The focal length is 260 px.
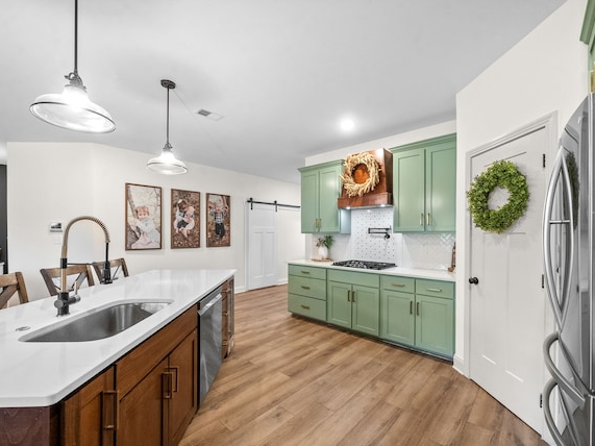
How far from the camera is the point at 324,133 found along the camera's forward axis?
3.59m

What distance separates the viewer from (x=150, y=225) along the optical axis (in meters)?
4.68

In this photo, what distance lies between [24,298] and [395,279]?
10.4ft

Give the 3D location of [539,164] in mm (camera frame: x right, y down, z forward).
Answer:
(1655, -402, 1724)

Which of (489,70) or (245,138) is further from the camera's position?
(245,138)

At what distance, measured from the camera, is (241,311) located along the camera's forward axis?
4544 millimetres

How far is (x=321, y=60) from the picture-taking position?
6.79ft

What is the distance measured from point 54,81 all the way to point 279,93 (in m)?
1.98

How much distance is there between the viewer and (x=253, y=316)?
4.25 meters

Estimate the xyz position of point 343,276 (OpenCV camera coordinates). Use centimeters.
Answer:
(63, 72, 353)

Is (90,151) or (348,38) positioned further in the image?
(90,151)

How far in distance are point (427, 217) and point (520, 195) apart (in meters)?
1.24

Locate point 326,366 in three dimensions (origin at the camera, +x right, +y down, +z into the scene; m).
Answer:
(0.30, 1.44, 2.65)

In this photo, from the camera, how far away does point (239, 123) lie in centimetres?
330

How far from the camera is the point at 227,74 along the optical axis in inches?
89.7

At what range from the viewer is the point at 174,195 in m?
4.94

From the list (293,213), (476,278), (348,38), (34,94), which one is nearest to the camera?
(348,38)

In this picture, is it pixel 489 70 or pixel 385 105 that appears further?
pixel 385 105

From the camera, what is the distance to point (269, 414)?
198cm

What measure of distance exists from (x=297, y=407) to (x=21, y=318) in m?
1.81

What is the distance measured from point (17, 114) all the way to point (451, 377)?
5.34 metres

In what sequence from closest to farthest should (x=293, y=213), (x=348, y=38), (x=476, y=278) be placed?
(x=348, y=38) < (x=476, y=278) < (x=293, y=213)

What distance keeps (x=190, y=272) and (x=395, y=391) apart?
231cm
